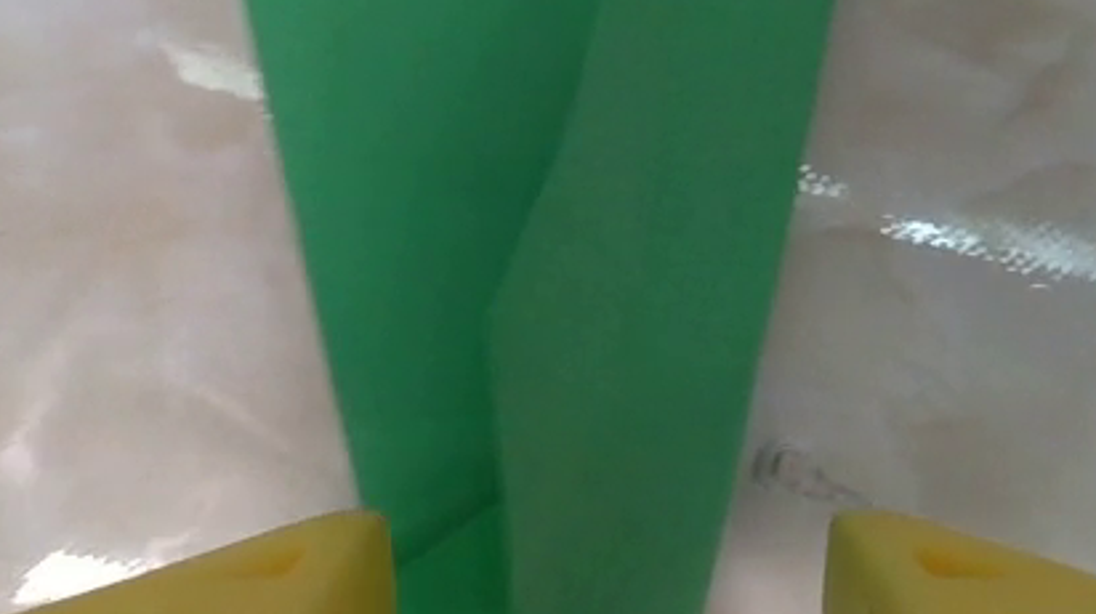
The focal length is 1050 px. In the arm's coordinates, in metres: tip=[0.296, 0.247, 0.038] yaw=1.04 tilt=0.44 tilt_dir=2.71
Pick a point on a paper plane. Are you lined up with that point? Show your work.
Paper plane: pixel (549, 182)
Going straight down, the gripper lands at: (619, 483)
Gap right in the picture ~ -0.008 m
Gap up in the picture ~ 0.034 m
Picture right, in the arm's axes = (cos(yaw), sin(yaw)) = (cos(1.04), sin(1.04)) = (0.506, 0.862)
Picture up, in the arm's axes = (-sin(yaw), cos(yaw)) = (-0.862, 0.506)
Move = gap right * picture right + gap up * picture up = -0.008 * (0.506, 0.862) + 0.034 * (-0.862, 0.506) = (-0.033, 0.010) m
New position = tip + move = (0.296, 0.247) + (-0.033, 0.010) = (0.263, 0.257) m
Distance to move = sqrt((-0.033)**2 + 0.010**2) = 0.034 m
Lined up (within 0.02 m)? 0.034 >= 0.02, so no
